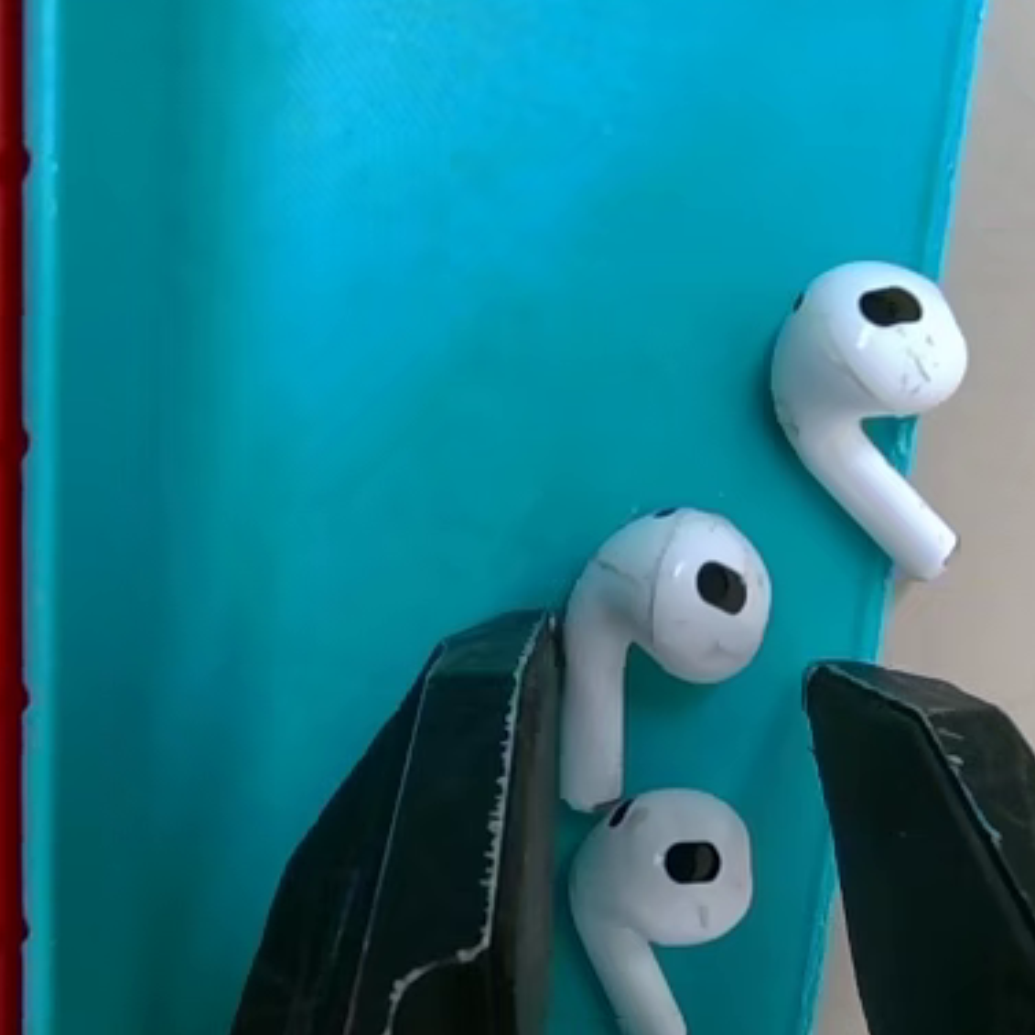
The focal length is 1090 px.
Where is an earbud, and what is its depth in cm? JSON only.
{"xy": [665, 868], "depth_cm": 10.4}
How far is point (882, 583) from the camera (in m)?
0.114
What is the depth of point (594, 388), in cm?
10.4
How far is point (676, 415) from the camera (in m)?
0.106
